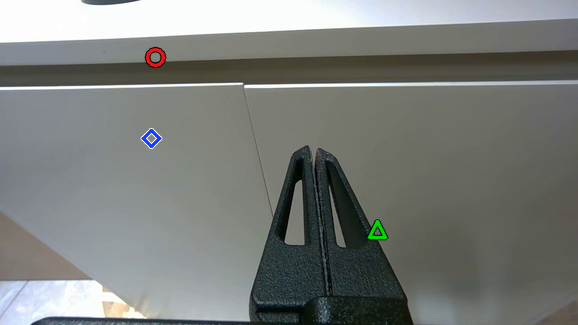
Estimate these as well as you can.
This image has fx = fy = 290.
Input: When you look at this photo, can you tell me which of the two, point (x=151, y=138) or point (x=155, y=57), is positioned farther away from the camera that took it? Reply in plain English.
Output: It would be point (x=151, y=138).
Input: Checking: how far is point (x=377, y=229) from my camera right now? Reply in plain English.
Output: That's 420 mm.
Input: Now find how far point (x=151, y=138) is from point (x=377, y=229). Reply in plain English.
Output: My estimate is 323 mm.
